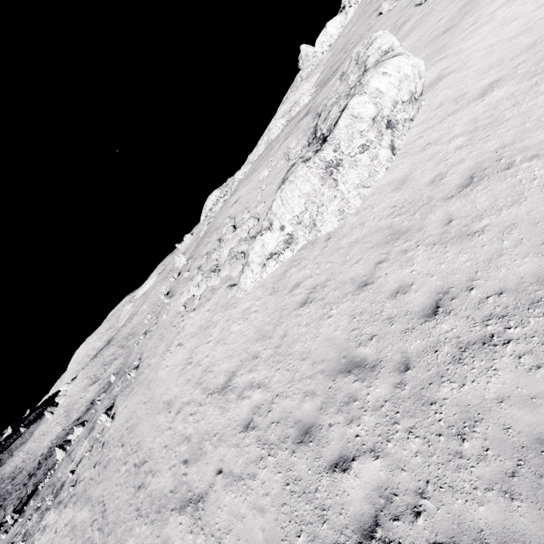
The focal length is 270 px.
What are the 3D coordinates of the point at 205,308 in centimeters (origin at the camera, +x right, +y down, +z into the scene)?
(-366, 203, 1493)

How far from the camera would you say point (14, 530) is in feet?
80.3

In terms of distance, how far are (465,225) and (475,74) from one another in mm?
7456

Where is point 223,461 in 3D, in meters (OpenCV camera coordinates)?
(-1.35, 5.33, 7.67)

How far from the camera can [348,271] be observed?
8.73 meters

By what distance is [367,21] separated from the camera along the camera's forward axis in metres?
21.4

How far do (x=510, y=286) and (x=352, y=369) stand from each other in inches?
142

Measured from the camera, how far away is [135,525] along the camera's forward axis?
873cm

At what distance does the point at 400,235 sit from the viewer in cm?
807

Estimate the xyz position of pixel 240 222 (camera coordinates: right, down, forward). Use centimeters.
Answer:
(-204, -327, 1789)

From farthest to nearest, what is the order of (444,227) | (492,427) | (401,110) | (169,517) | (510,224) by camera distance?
(401,110), (169,517), (444,227), (510,224), (492,427)

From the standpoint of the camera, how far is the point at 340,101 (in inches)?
456

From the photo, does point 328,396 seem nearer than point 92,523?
Yes

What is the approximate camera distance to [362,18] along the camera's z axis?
76.0 ft

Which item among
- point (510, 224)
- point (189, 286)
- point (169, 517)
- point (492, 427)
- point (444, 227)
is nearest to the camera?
point (492, 427)

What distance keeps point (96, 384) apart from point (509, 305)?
272 ft

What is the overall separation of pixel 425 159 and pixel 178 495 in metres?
13.3

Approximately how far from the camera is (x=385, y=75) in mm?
9711

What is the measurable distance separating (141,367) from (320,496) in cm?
1568

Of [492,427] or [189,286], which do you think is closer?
[492,427]

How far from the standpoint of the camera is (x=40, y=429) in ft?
248

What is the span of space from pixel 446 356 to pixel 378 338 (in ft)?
5.04

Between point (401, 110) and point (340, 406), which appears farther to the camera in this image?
point (401, 110)
